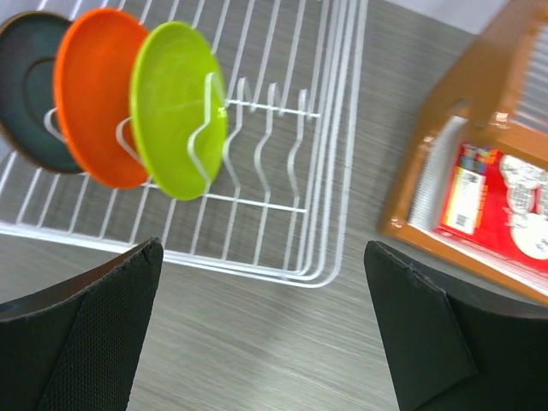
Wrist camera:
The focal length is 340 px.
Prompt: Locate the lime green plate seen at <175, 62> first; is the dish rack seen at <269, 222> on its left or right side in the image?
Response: Right

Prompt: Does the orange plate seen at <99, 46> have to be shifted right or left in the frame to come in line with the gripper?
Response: Right

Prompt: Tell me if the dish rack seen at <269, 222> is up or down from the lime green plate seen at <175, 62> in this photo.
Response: Down

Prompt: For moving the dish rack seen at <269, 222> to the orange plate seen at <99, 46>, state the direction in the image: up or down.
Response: Up

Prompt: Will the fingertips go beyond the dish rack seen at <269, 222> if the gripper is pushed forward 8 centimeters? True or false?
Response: False

